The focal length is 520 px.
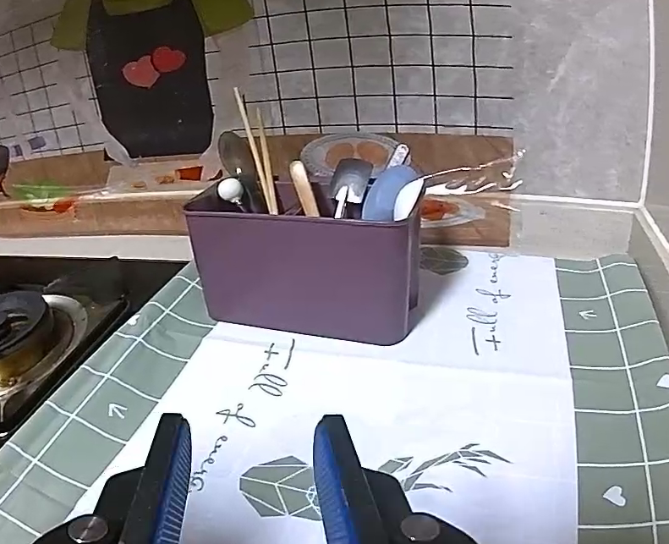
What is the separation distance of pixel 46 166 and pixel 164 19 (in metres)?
0.292

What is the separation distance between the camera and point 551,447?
1.000 feet

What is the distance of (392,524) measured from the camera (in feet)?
0.273

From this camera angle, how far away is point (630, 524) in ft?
0.788

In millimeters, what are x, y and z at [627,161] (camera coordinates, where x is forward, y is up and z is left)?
(469, 115, -305)

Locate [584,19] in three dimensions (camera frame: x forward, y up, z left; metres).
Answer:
(0.416, 0.238, -0.247)

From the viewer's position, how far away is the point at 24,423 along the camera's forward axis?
32.2 cm

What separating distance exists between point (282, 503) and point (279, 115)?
1.307 feet

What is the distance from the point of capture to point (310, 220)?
1.243 feet

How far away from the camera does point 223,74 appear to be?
20.88 inches

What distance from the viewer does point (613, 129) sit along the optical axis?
459 mm

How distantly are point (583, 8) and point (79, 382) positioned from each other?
55.8 centimetres

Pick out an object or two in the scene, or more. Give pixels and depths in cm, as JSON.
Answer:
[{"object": "purple holder", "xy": [304, 277], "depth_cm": 40.4}, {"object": "black spatula", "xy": [349, 182], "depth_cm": 43.5}]

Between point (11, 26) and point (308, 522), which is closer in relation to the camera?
point (308, 522)

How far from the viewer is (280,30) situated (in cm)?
49.3

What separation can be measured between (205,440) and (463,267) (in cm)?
30.1

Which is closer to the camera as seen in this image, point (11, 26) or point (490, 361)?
point (490, 361)
